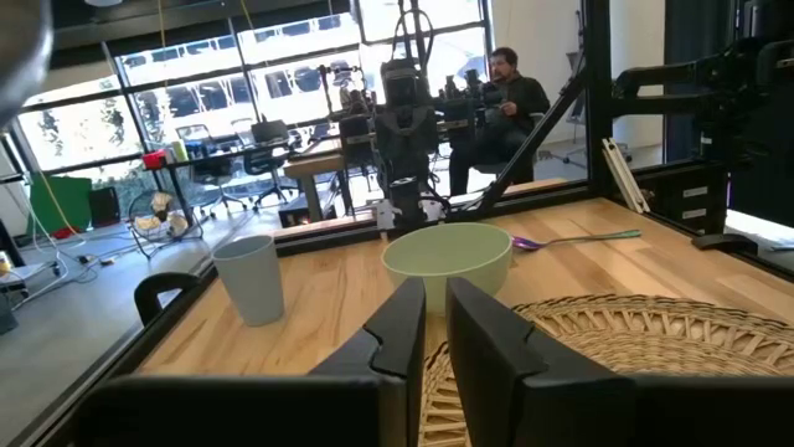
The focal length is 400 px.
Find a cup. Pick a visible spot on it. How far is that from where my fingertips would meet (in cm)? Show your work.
Where the fingertips would meet: at (437, 297), depth ≈ 11.0 cm
Cup: at (246, 260), depth ≈ 49.4 cm
Ahead = object depth − fingertip depth = 49.4 − 11.0 = 38.4 cm
Right of the fingertips ≈ -19.9 cm
Down from the fingertips ≈ 2.1 cm
Straight-line distance = √(ahead² + right² + down²) = √(38.4² + (-19.9)² + 2.1²) = 43.3 cm
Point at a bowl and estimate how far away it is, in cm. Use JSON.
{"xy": [464, 250], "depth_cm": 53.3}
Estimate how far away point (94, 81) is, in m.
4.269
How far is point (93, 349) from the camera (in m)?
2.413
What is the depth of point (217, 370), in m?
0.455
